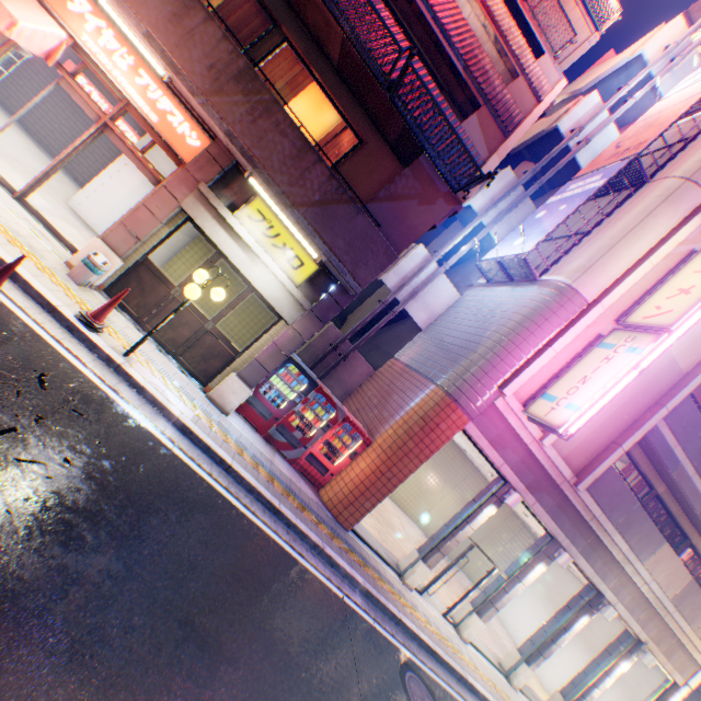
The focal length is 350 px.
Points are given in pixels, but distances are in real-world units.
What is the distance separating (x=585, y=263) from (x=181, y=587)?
455 inches

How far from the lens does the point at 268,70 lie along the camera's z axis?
26.6 ft

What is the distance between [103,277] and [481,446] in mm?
10178

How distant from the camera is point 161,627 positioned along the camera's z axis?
367cm

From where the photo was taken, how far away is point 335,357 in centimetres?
1378

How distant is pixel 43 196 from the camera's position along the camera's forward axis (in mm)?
9086

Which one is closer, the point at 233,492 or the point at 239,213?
the point at 233,492

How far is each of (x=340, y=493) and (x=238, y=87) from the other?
948 centimetres

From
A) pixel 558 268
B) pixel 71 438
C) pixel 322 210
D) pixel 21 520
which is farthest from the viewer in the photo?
pixel 558 268

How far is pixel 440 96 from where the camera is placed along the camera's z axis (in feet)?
27.1

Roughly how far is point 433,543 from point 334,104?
39.6ft

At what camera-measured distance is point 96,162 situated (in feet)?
41.3

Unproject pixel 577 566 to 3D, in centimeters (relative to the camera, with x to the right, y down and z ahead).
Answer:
(741, 705, 1142)

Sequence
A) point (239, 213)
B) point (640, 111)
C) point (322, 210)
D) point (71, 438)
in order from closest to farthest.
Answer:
point (71, 438)
point (322, 210)
point (239, 213)
point (640, 111)

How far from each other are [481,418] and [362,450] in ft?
11.2

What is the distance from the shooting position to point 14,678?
2.53 metres

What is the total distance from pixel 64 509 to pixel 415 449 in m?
7.53

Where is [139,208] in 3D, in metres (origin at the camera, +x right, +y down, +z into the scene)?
(-4.49, -3.02, 7.46)

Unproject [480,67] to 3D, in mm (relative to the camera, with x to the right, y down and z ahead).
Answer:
(3622, -7901, 9781)

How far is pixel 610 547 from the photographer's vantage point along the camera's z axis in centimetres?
1108

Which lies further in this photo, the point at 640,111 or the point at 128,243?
the point at 640,111

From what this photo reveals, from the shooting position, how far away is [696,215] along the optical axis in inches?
370
